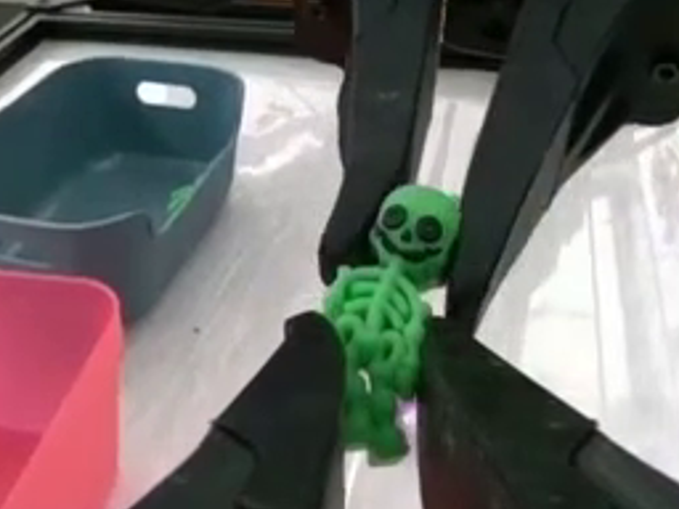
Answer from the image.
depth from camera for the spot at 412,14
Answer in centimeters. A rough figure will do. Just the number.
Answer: 13
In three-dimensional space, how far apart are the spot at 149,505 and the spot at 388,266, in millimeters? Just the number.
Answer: 57
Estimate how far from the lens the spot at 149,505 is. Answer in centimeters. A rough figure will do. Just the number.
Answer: 6
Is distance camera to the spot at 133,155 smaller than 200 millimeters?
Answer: Nope
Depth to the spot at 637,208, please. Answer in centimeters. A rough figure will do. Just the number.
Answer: 44
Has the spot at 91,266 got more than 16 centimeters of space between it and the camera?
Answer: Yep
